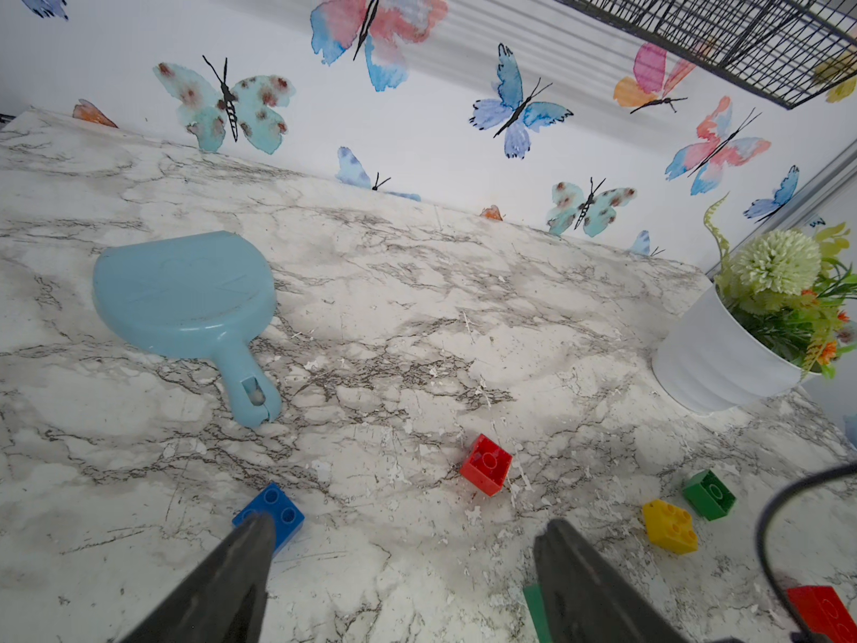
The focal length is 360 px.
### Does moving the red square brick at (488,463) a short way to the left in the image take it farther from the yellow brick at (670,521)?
yes

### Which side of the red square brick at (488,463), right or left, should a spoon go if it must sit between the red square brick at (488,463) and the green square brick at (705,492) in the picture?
right

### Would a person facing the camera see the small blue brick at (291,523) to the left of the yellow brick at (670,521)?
no

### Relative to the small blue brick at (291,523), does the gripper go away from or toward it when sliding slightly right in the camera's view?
away from

